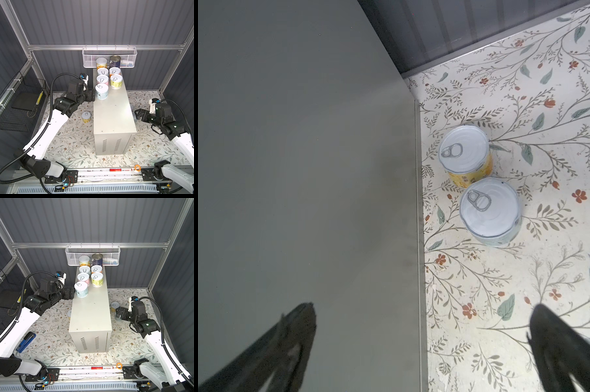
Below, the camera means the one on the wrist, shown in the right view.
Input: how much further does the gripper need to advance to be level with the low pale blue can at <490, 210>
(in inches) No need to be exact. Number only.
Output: 7
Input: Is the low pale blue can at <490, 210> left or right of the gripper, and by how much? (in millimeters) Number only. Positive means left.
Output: -88
